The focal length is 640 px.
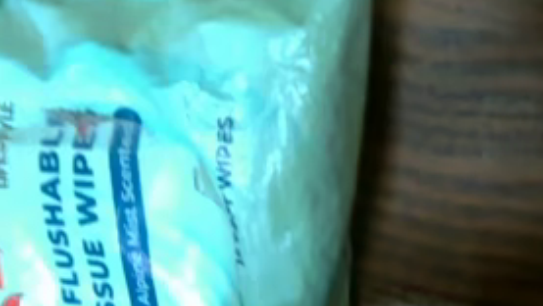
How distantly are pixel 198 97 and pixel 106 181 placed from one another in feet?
0.069

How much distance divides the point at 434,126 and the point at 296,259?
29 millimetres

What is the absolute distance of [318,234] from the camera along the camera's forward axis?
3.51 inches

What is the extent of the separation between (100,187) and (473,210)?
0.056m

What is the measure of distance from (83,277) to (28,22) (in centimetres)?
4.1

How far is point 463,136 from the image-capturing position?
0.307 feet

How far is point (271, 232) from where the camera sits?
0.291ft

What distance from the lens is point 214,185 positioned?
91 mm

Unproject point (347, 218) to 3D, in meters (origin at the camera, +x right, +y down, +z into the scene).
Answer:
(0.012, 0.010, 0.094)

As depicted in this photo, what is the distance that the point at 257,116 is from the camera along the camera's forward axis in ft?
0.282

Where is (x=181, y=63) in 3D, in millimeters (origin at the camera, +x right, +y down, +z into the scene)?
(-12, -12, 90)

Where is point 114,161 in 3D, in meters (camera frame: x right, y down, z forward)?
(-0.023, 0.001, 0.097)

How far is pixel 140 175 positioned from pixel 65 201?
0.014 meters

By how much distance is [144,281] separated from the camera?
101mm

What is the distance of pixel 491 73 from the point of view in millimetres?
90

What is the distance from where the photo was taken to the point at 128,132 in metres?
0.096

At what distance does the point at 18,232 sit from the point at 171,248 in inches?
1.07

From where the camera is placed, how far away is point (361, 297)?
108mm
